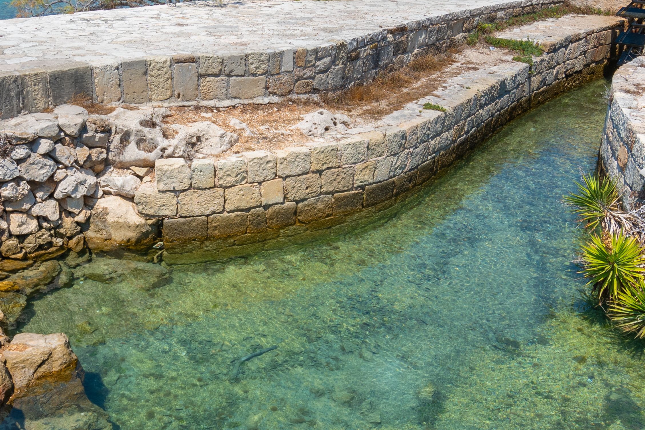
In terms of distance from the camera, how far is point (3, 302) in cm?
655

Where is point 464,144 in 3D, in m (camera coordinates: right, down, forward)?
(1.95, -1.00, 10.76)

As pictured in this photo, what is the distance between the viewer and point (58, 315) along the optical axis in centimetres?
643

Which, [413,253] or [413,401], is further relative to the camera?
[413,253]

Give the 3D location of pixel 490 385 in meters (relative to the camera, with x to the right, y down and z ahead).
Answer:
(1.31, 1.38, 6.06)

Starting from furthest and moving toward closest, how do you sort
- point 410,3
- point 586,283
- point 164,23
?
point 410,3 > point 164,23 > point 586,283

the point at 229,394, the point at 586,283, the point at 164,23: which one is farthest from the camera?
the point at 164,23

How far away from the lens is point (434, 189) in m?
9.86

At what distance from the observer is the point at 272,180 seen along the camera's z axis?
26.7ft

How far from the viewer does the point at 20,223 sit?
7252 millimetres

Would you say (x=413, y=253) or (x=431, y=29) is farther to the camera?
(x=431, y=29)

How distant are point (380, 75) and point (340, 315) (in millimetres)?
4914

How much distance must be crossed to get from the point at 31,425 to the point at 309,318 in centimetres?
276

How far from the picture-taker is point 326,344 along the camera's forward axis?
638 centimetres

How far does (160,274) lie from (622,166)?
5.32m

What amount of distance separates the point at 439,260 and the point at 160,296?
9.92 feet

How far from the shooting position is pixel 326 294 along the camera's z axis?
23.6 ft

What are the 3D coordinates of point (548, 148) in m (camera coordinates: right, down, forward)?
(3.29, -0.98, 11.52)

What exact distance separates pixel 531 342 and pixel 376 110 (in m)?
4.11

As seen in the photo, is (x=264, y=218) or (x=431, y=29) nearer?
(x=264, y=218)

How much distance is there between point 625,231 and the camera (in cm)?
753

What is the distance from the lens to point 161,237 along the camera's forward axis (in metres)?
7.87

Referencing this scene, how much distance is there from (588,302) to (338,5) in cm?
748
